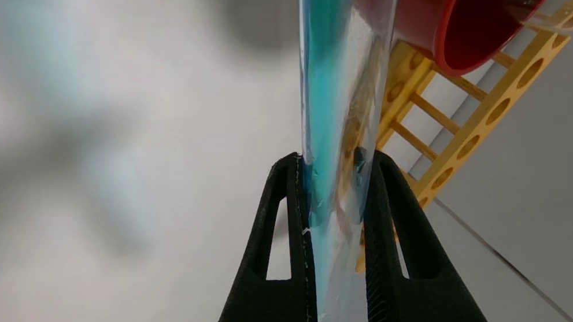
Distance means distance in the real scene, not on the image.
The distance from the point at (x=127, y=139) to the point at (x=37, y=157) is 39 mm.
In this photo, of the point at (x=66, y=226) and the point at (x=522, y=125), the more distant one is the point at (x=522, y=125).
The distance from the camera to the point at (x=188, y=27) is 172 mm.
